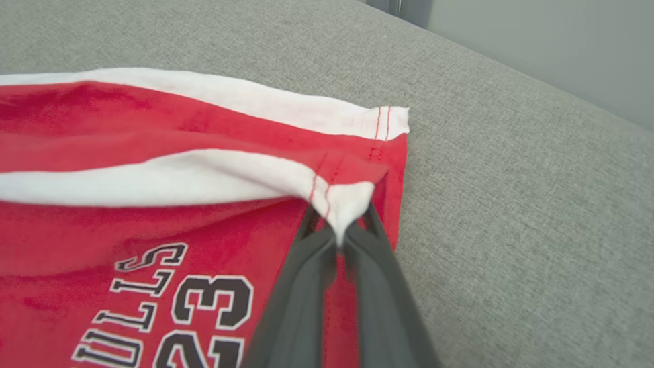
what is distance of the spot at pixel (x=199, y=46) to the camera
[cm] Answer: 22.2 cm
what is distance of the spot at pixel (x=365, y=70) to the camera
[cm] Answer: 21.6 cm
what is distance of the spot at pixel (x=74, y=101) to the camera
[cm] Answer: 18.9 cm
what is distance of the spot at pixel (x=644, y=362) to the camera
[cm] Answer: 13.8 cm
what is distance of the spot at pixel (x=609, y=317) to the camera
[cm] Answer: 14.6 cm
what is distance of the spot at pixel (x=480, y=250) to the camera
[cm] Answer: 15.9 cm
